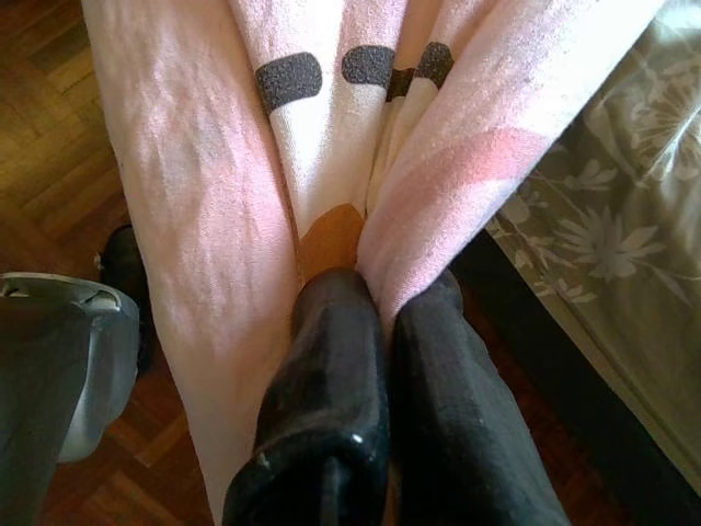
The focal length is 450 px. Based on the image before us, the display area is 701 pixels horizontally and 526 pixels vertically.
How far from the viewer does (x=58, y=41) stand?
61.3 centimetres

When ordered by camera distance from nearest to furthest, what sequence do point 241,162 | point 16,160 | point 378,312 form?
point 378,312 < point 241,162 < point 16,160

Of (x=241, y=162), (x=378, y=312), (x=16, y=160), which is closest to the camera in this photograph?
(x=378, y=312)

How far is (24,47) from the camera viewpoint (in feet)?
1.984

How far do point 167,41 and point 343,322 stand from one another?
0.282 ft

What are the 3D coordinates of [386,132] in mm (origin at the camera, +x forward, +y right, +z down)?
(95, 8, -28)

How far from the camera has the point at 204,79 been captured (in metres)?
0.101

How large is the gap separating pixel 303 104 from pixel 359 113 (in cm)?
1.2

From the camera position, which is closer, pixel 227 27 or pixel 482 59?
pixel 482 59

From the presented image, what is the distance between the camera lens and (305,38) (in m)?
0.092

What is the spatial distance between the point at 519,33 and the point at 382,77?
30 millimetres

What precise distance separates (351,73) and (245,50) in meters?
0.025

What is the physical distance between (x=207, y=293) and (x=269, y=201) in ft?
0.082

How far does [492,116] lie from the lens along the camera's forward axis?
0.231 feet

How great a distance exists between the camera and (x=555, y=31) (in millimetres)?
72

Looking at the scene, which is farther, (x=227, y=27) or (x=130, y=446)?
(x=130, y=446)

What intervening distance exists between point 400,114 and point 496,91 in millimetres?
25

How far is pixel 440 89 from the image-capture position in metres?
0.083

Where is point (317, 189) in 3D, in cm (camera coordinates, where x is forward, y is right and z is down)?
(9.5, -0.7, -1.6)

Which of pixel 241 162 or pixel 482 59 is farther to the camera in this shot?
pixel 241 162

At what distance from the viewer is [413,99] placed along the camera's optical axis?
0.296 feet

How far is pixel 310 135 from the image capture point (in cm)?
9.4

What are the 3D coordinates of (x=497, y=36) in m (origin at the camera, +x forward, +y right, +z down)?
(0.074, 0.026, -0.038)
